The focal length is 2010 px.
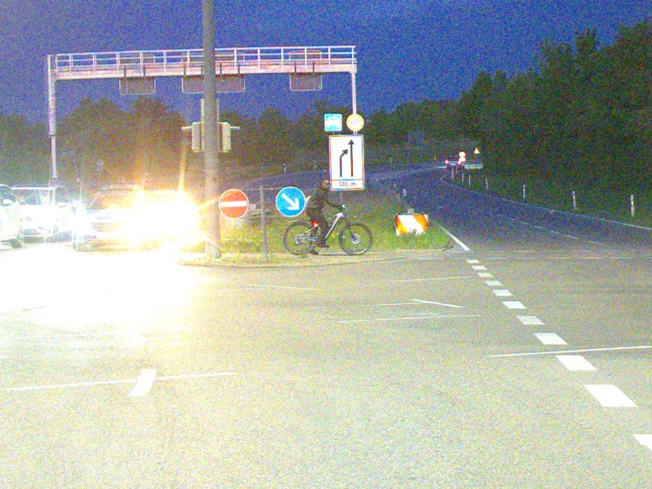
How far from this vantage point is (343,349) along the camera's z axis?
766 inches

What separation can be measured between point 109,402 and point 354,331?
7.64 meters

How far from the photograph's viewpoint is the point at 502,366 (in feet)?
57.2

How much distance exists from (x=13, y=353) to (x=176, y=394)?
435cm

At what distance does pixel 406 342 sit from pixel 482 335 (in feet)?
3.82

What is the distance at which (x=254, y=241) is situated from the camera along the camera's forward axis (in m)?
47.4

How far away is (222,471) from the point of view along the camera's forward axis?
431 inches

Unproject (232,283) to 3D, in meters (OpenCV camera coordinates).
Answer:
(-1.50, 0.63, 32.41)

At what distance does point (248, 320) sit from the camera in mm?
23925

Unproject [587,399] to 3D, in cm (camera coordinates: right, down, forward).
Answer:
(192, 113, 1468)

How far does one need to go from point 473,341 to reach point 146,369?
4.49m

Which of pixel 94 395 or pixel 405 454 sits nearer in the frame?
pixel 405 454

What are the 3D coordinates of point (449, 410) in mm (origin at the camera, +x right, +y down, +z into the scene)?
(873, 1164, 14192)

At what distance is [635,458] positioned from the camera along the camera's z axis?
11.5 meters

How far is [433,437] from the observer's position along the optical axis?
1246 cm

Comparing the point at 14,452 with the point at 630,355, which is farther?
the point at 630,355

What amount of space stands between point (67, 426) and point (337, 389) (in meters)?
2.98

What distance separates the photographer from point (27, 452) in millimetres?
11766

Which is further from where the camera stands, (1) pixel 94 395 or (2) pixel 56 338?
(2) pixel 56 338

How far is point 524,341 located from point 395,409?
6680 millimetres

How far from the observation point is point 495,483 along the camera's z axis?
34.5ft

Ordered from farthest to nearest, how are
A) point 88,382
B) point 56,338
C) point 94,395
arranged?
1. point 56,338
2. point 88,382
3. point 94,395

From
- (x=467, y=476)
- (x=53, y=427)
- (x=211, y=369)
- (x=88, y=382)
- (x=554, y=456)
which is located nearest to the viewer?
(x=467, y=476)
